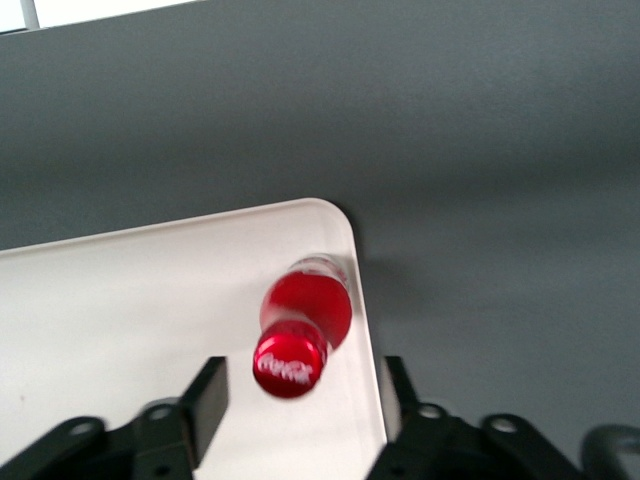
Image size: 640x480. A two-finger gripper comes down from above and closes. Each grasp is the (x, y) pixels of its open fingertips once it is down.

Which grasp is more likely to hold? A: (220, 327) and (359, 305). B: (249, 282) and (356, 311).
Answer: A

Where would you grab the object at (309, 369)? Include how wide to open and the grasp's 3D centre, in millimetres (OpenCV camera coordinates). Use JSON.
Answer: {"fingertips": [[242, 319], [351, 339]], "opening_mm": 55, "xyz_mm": [-14, 45, 193]}

